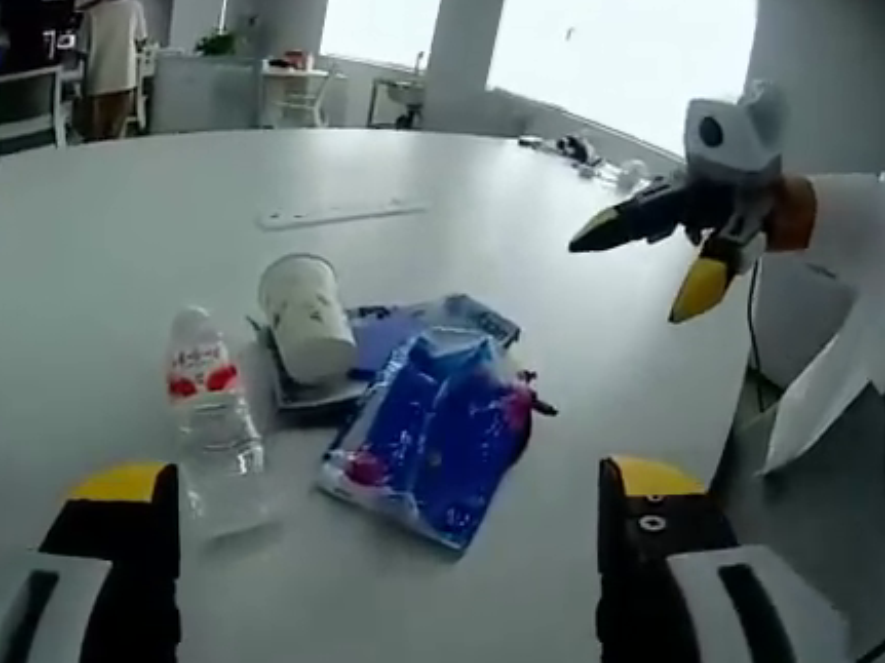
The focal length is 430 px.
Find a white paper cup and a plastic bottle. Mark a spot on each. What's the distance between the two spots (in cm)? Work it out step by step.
White paper cup: at (300, 286), depth ~ 31.1 cm
Plastic bottle: at (222, 460), depth ~ 21.0 cm
Offset across the image ~ 9.8 cm
Depth offset = 31.1 - 21.0 = 10.1 cm
Total distance = sqrt(offset across the image**2 + depth offset**2) = sqrt(9.8**2 + 10.1**2) = 14.1 cm
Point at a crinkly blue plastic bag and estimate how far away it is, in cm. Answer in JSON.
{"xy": [428, 446], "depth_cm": 25.3}
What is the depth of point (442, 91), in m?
3.180
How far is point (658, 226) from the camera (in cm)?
28.1
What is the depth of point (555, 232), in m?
0.768
